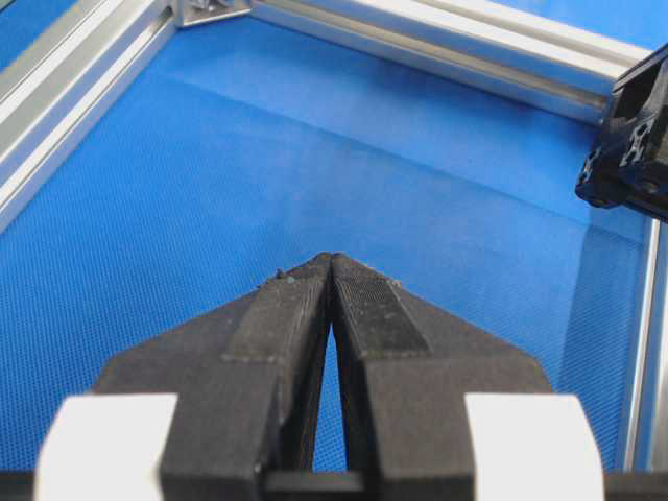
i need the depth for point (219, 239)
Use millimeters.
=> 258 mm.
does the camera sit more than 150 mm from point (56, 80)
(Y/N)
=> Y.
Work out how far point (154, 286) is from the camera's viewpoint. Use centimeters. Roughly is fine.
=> 24 cm.
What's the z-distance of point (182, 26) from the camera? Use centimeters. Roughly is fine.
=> 32 cm.
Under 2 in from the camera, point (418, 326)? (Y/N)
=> N.
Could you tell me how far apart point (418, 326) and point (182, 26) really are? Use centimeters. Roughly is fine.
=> 27 cm.
